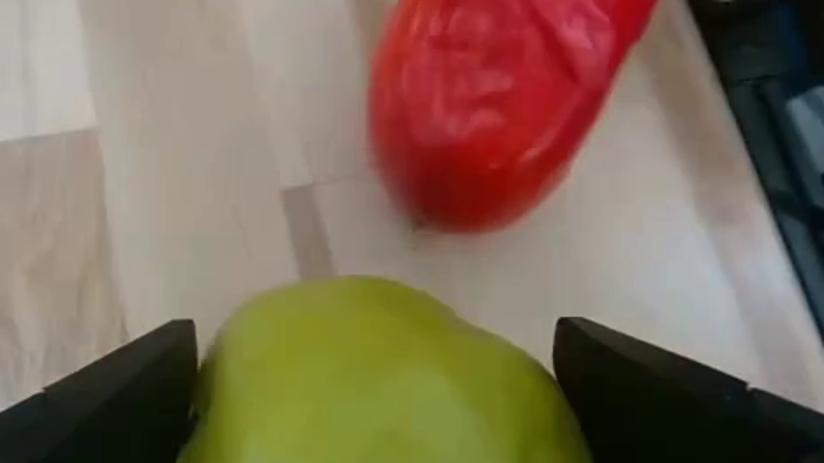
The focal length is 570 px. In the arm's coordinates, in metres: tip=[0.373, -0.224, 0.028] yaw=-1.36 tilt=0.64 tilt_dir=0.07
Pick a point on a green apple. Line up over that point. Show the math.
Green apple: at (382, 425)
Spot straight below the gripper: (383, 344)
Error right in the image: about -0.005 m
Error up in the image: about -0.014 m
Image right, in the arm's axes = (cos(yaw), sin(yaw)) = (cos(-1.36), sin(-1.36)) = (0.209, -0.978)
Image up, in the arm's axes = (-sin(yaw), cos(yaw)) = (0.978, 0.209)
Move = error right * image right + error up * image up = -0.005 * (0.209, -0.978) + (-0.014) * (0.978, 0.209) = (-0.015, 0.002) m
Goal = tip + move = (0.373, -0.224) + (-0.015, 0.002) = (0.358, -0.222) m
Length of the move = sqrt((-0.015)^2 + 0.002^2) = 0.015 m
Lined up to begin with (within 0.02 m)? 0.015 < 0.02, so yes
